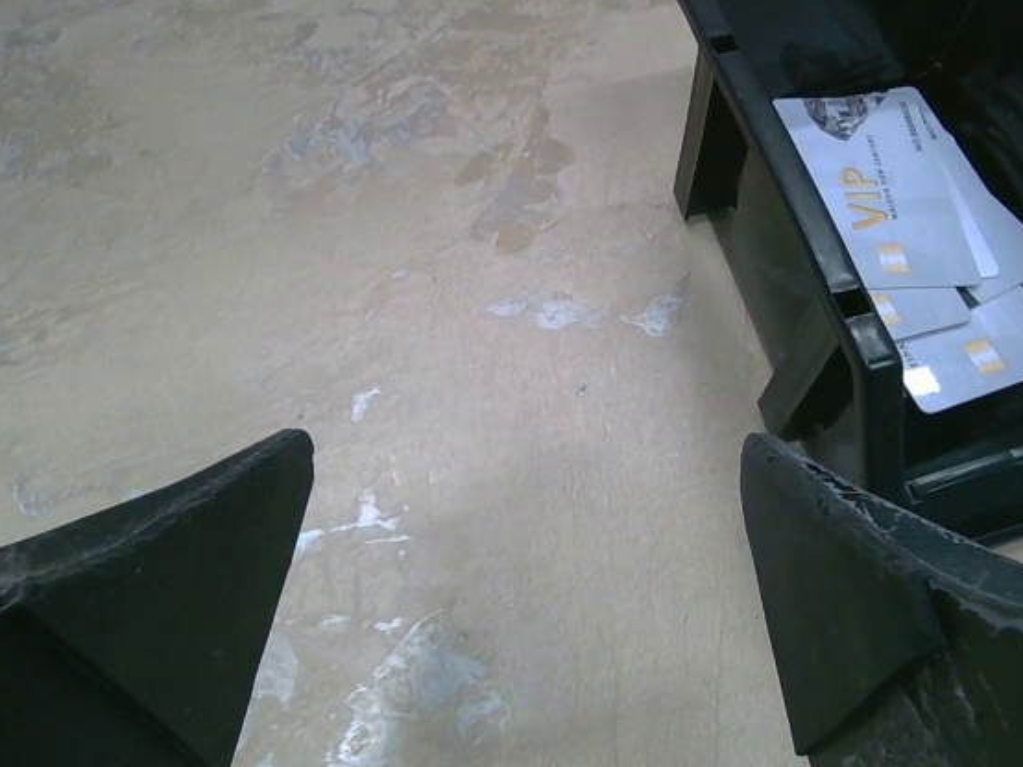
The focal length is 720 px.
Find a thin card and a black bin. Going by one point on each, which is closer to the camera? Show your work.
Thin card: at (1007, 346), depth ≈ 21.7 cm
Black bin: at (970, 13), depth ≈ 24.8 cm
Depths: 21.7 < 24.8
Answer: thin card
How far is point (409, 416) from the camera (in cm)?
23.9
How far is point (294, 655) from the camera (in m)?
0.205
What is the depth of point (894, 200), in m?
0.243
